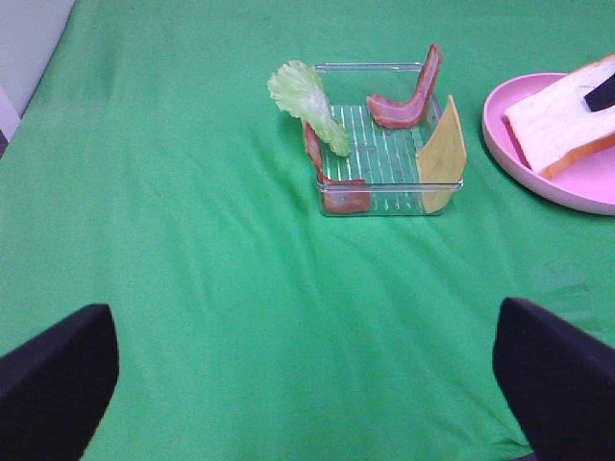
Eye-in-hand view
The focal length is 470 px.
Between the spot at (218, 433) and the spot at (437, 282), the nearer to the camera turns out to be the spot at (218, 433).
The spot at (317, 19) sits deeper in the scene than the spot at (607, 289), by 27.8 centimeters.
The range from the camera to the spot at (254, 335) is 38.0 centimeters.
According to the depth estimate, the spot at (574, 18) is 70.6 centimeters from the camera.
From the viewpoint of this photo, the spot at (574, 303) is 40.4 centimeters away.
